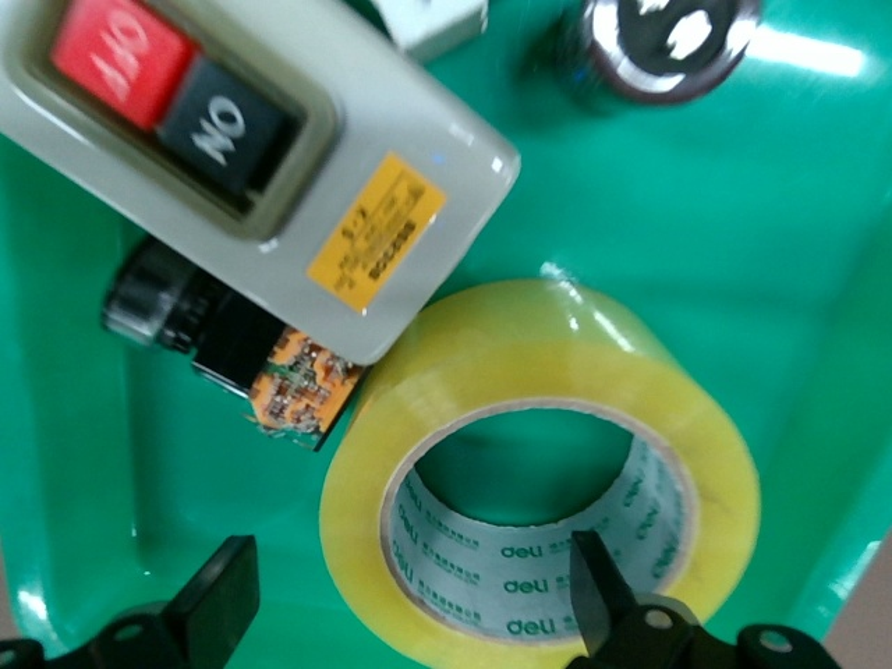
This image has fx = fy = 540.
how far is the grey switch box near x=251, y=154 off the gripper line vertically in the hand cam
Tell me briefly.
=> About 10.2 centimetres up.
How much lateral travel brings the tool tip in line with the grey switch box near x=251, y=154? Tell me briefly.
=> Best guess: 2.6 centimetres to the left.
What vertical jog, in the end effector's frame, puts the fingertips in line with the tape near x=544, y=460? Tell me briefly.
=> A correction of 2.0 centimetres up.
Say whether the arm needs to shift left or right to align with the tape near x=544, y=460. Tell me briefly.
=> right
